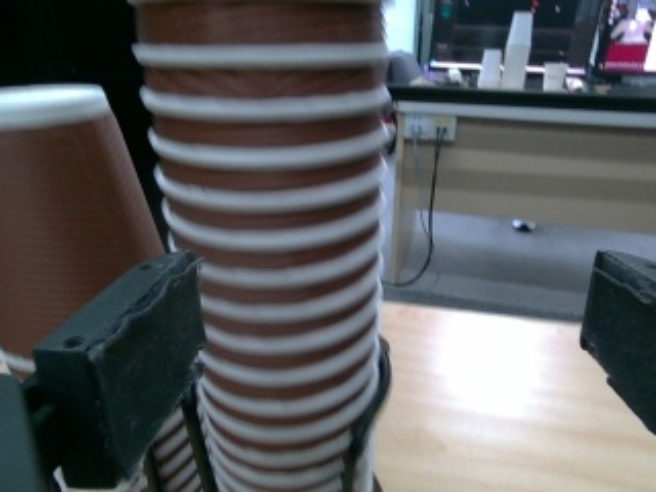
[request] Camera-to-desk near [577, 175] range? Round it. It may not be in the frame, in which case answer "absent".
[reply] 5 feet
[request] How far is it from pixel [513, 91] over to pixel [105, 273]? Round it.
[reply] 5 feet
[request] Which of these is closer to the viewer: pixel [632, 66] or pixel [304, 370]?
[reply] pixel [304, 370]
